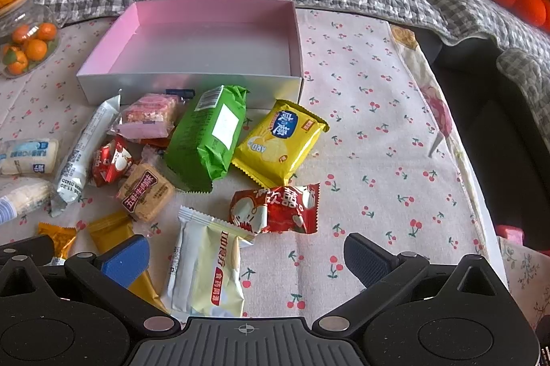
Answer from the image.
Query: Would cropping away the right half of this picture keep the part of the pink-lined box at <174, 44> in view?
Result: yes
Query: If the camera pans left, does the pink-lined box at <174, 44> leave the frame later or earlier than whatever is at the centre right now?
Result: later
